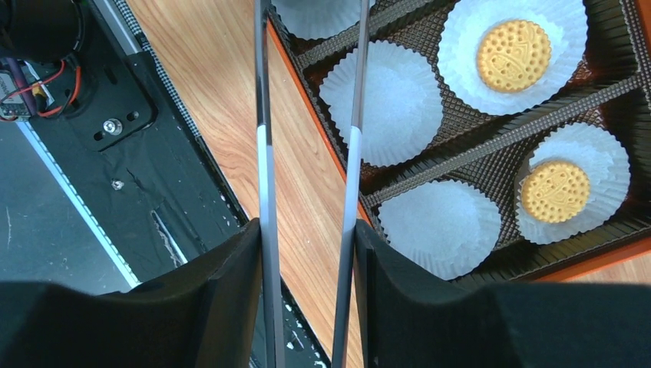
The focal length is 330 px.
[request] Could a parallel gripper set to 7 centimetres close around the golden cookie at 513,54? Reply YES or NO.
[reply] YES
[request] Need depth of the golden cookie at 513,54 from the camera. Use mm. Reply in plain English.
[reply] The estimated depth of the golden cookie at 513,54 from the camera is 230 millimetres.
